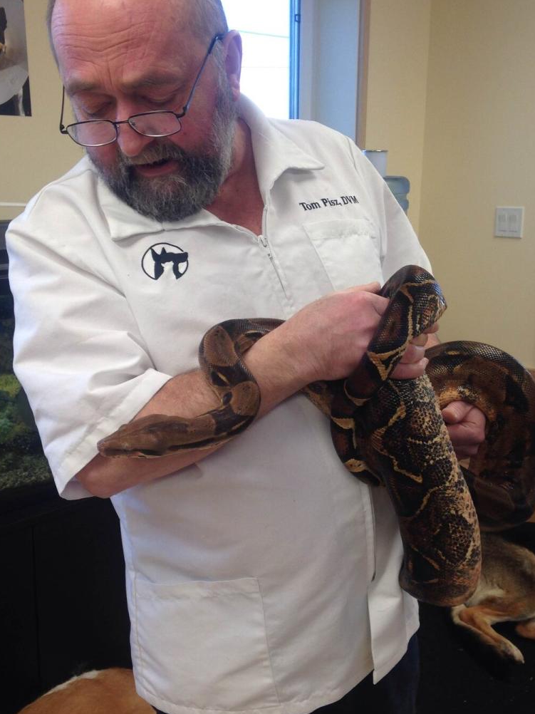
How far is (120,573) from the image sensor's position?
2.55 m

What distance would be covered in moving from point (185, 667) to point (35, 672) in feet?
4.37

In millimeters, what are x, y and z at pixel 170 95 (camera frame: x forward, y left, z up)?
(1245, 170, 459)

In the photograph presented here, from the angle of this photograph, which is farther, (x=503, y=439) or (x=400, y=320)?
(x=503, y=439)

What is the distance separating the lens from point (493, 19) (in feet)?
11.9

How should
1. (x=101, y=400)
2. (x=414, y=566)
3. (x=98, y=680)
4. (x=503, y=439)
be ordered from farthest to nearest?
(x=98, y=680) → (x=503, y=439) → (x=414, y=566) → (x=101, y=400)

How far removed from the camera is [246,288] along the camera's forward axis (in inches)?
51.8

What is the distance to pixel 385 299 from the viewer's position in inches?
47.3

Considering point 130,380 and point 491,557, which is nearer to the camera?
point 130,380

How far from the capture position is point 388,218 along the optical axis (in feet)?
5.28

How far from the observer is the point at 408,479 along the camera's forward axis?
132cm

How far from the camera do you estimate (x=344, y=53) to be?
3.73m

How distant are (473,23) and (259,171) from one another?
2889mm

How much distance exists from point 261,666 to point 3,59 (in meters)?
2.20

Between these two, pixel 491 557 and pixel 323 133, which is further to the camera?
pixel 491 557

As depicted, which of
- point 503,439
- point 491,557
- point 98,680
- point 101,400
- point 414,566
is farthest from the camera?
point 491,557

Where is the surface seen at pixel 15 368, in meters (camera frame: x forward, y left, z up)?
(1.21, 0.43, -0.02)

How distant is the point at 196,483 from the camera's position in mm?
1245

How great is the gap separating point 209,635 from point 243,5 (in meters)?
3.23

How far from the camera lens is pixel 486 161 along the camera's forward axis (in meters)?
3.78

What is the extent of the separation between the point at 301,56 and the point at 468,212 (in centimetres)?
124

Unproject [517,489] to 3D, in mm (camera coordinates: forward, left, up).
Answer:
(1638, -577, -307)

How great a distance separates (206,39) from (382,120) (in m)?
2.75
